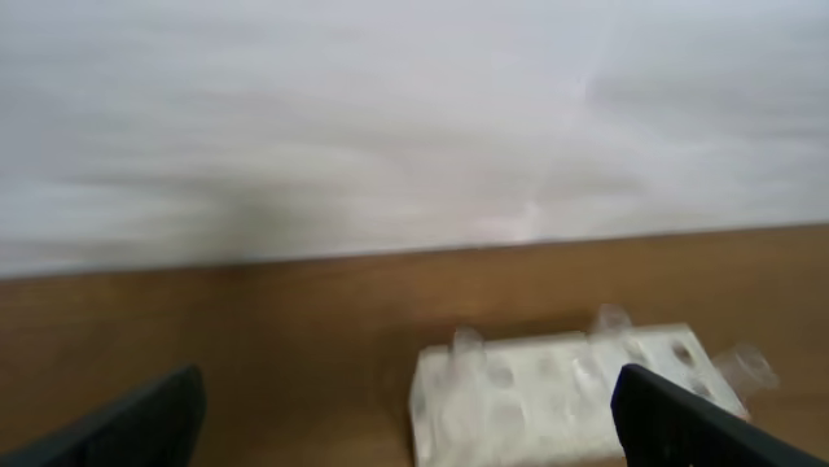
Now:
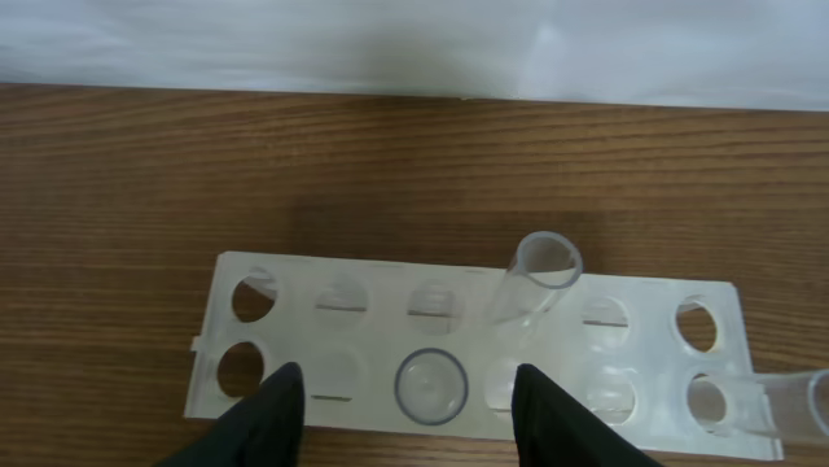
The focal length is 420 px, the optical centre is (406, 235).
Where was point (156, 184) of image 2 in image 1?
[277, 334]
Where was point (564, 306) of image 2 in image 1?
[612, 359]
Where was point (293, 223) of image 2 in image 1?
[389, 349]
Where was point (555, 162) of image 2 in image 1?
[552, 283]
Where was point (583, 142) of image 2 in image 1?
[565, 267]
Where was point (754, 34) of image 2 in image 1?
[647, 196]
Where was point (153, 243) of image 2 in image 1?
[285, 379]
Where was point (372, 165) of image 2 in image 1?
[434, 300]
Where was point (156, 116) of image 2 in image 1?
[264, 283]
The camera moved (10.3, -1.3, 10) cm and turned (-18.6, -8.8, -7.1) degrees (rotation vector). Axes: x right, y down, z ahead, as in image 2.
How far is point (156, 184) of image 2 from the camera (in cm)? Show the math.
Same point in image 1: (277, 334)
Lens distortion: small
Corrected for the turn = (277, 334) rotated by (18.6, 8.8, 7.1) degrees = (345, 183)
Parallax in x = 345 - 156 = 189 px
Pixels from centre = 345 - 406 = -61 px
Depth = (focal length * move right - pixels from centre * move ahead) / parallax = (420 * 10.3 - (-61) * 10) / 189 = (4326 - (-610)) / 189 = 4936 / 189 = 26.1 cm
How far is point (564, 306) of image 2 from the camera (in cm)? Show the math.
Same point in image 1: (612, 359)
Lens distortion: small
Corrected for the turn = (612, 359) rotated by (18.6, 8.8, 7.1) degrees = (676, 253)
Parallax in x = 676 - 564 = 112 px
Pixels from centre = 676 - 406 = 270 px
Depth = (focal length * move right - pixels from centre * move ahead) / parallax = (420 * 10.3 - 270 * 10) / 112 = (4326 - 2700) / 112 = 1626 / 112 = 14.5 cm
